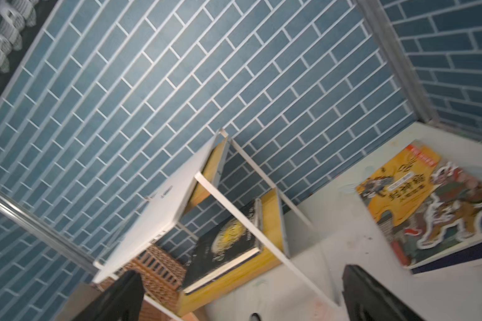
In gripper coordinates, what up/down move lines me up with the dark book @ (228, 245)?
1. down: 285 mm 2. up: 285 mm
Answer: 1
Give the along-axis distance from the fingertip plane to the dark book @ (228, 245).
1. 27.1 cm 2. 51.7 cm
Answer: 1
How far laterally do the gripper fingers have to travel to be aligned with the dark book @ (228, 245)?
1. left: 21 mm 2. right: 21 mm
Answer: 1
